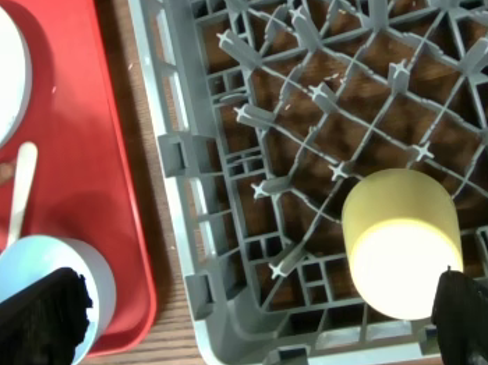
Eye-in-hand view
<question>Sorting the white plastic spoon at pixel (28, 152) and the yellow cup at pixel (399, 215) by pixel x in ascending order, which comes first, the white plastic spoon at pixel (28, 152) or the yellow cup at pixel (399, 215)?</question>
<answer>the white plastic spoon</answer>
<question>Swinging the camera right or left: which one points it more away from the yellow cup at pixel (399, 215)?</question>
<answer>left</answer>
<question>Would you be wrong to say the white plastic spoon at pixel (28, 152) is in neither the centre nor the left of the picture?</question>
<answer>yes</answer>
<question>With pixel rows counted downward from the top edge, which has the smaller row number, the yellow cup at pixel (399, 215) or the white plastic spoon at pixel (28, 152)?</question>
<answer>the white plastic spoon</answer>
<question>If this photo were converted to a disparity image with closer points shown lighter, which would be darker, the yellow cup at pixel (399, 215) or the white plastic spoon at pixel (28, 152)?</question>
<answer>the white plastic spoon</answer>
